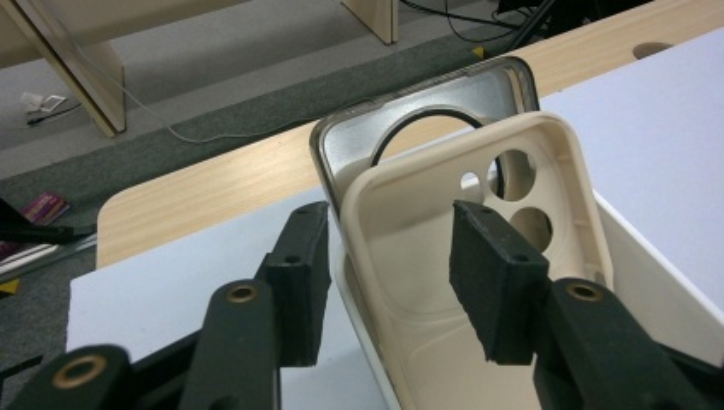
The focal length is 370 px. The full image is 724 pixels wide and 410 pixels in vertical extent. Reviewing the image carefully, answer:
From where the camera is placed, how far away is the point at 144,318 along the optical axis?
22.4 cm

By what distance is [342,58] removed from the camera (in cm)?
162.5

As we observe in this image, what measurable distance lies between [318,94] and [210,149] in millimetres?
464

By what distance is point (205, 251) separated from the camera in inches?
9.89

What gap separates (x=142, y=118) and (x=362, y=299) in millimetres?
1722

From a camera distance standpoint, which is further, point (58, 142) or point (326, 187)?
point (58, 142)

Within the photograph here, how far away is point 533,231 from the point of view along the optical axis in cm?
13.4

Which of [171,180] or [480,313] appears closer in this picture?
[480,313]

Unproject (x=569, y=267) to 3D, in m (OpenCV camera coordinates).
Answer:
(0.073, 0.022, 0.129)

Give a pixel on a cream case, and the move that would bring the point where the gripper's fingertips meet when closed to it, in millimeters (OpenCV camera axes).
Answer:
(410, 248), offset (6, 6, 7)

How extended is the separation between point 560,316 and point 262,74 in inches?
68.10

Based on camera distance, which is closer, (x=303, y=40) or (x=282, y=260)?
(x=282, y=260)

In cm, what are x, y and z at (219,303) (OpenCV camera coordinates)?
(-2.6, 1.8, 6.7)

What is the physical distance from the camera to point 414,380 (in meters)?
0.120

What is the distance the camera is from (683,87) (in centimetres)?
30.9

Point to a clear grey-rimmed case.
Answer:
(359, 142)

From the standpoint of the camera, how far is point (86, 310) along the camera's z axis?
232mm

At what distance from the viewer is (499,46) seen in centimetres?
154.9

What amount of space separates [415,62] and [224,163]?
1383 mm
